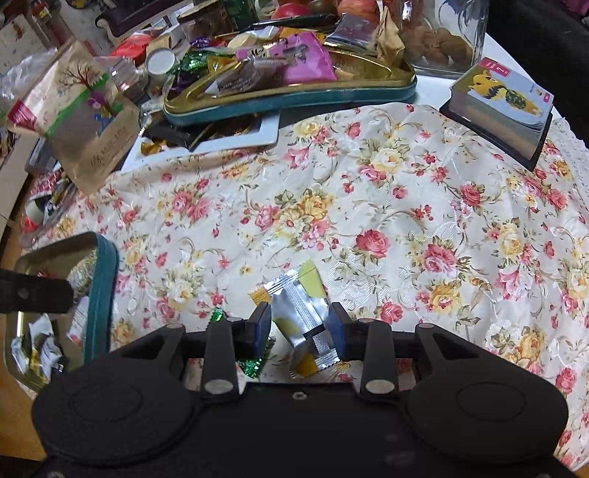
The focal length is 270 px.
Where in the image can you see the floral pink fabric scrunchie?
Can't see any floral pink fabric scrunchie
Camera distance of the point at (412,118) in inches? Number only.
9.1
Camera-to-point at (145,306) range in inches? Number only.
8.7
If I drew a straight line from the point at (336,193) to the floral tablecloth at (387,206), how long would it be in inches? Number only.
1.7
